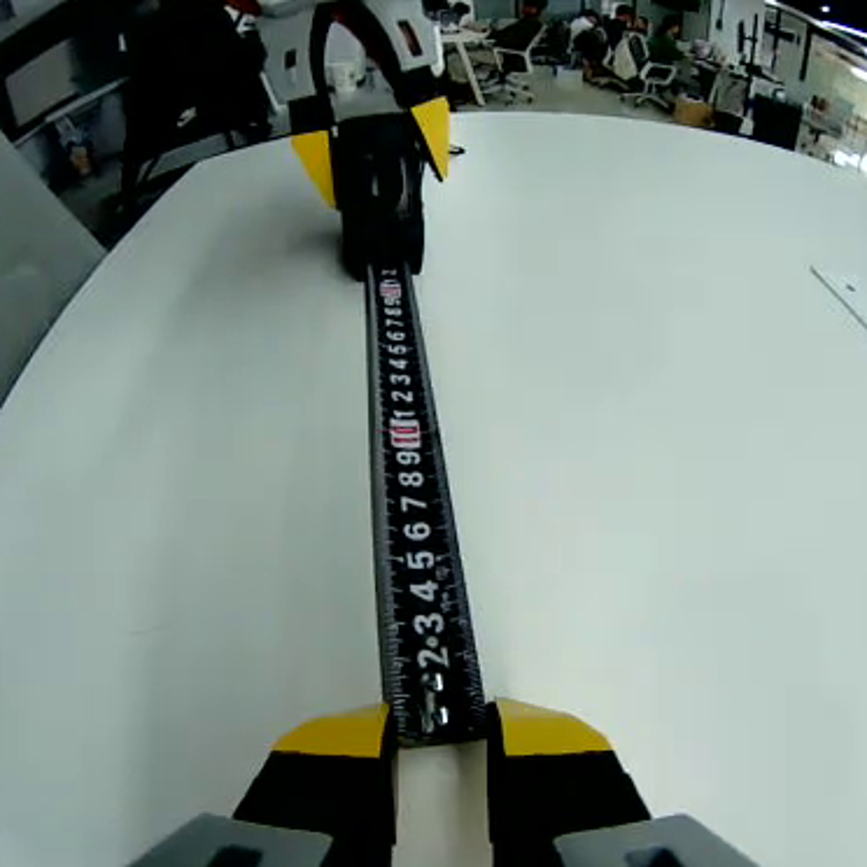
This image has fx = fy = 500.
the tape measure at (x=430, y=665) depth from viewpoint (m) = 0.12
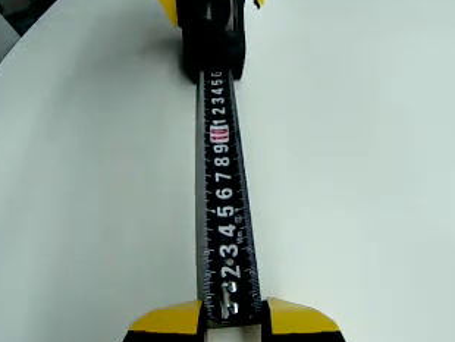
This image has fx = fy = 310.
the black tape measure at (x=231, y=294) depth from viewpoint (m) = 0.11
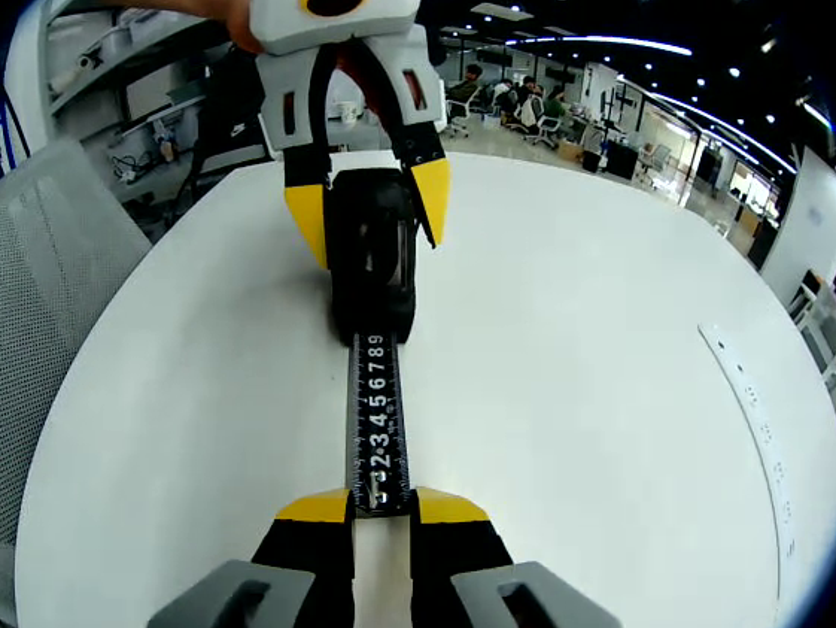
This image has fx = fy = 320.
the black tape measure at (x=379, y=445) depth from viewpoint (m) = 0.13
